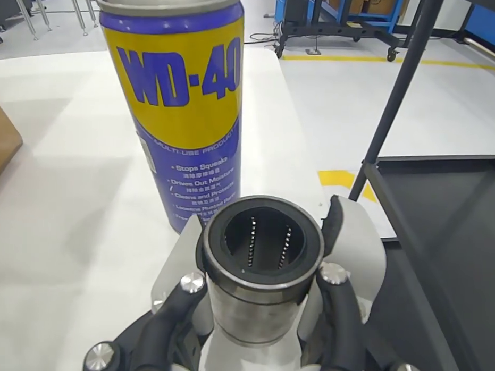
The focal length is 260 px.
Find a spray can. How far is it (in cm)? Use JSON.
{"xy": [172, 16], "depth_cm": 9.3}
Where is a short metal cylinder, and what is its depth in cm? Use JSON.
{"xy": [263, 250], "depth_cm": 13.3}
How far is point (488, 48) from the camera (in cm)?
218.0
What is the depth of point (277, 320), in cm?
11.2
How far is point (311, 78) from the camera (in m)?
1.817
